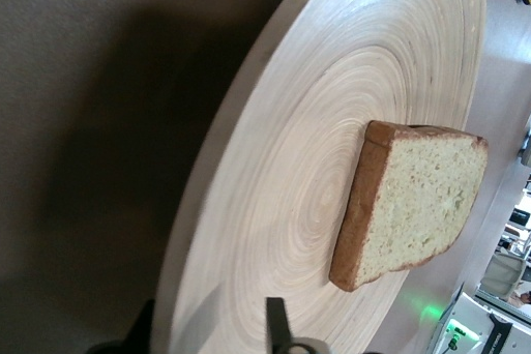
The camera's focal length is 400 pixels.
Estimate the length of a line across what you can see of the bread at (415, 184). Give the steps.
Physical span ≈ 10.4 cm
Edges: (393, 271), (431, 127)
Span in pixels = √((431 - 393)² + (271 - 127)²) = 149 px
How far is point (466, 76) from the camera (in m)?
0.284
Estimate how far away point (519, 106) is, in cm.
76.3
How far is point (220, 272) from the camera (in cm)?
15.2
